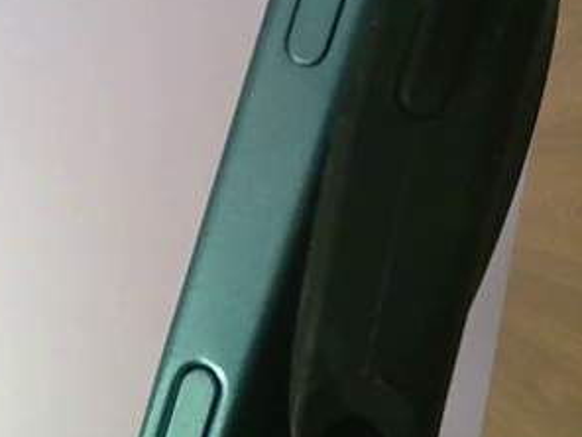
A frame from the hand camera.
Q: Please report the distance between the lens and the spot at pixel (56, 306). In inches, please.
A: 28.6 in.
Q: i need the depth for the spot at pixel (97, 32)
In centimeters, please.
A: 71.6 cm.
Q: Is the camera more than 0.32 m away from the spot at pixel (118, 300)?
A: Yes.
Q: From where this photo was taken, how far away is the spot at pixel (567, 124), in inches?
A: 24.5 in.
